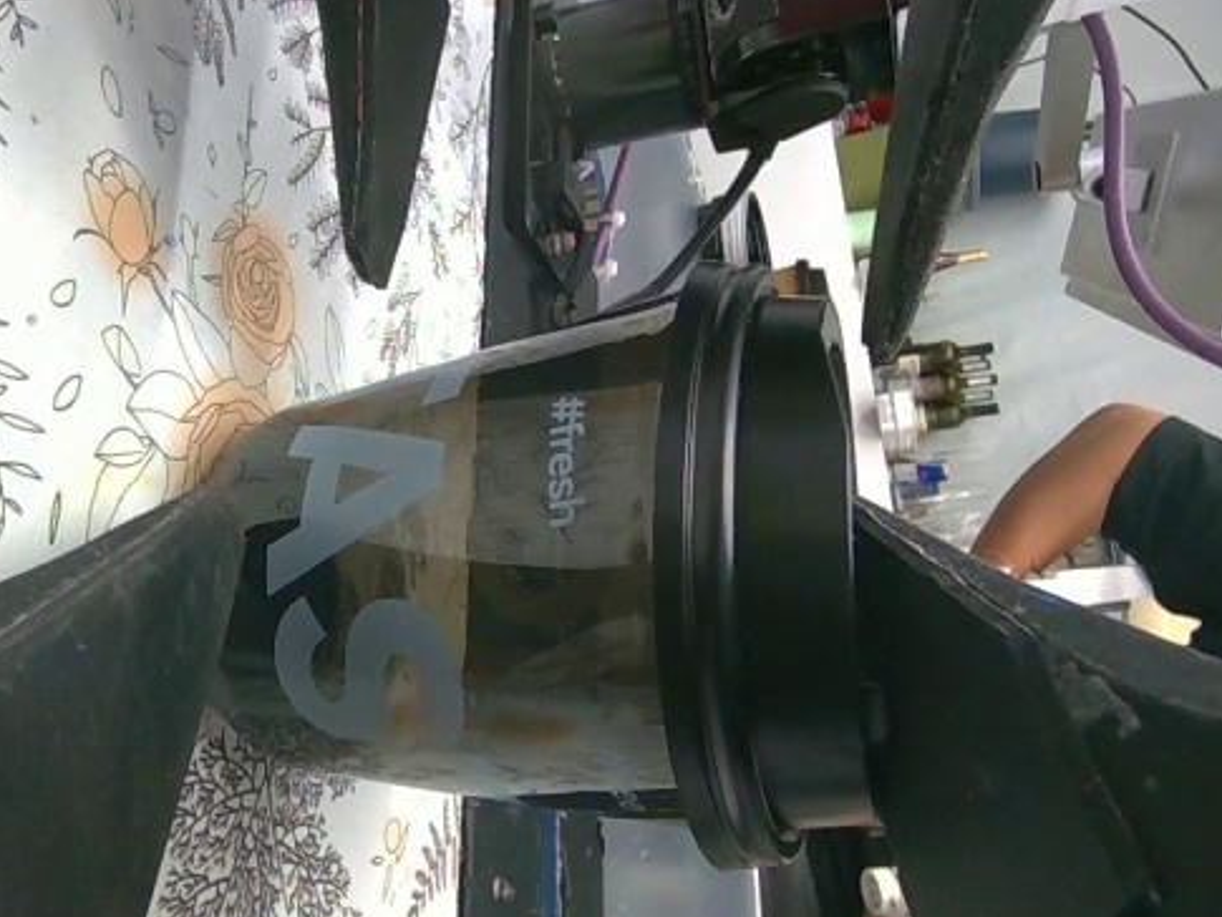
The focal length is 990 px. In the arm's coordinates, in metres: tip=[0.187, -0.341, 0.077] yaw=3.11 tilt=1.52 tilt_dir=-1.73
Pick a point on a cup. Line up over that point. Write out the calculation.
Cup: pixel (548, 565)
Going straight down, the gripper lands at: (177, 562)
Error right in the picture ~ -0.014 m (measured in the arm's xy plane; from this camera angle, the point appears right of the landing spot)
Error up in the picture ~ -0.015 m
Picture right, in the arm's axes = (cos(yaw), sin(yaw)) = (cos(3.11), sin(3.11)) = (-1.000, 0.032)
Picture up, in the arm's axes = (-sin(yaw), cos(yaw)) = (-0.032, -1.000)
Move = error right * picture right + error up * picture up = -0.014 * (-1.000, 0.032) + (-0.015) * (-0.032, -1.000) = (0.014, 0.015) m
New position = tip + move = (0.187, -0.341) + (0.014, 0.015) = (0.201, -0.326) m
Length of the move = sqrt(0.014**2 + 0.015**2) = 0.021 m
Lined up already (within 0.02 m)? 0.021 >= 0.02, so no
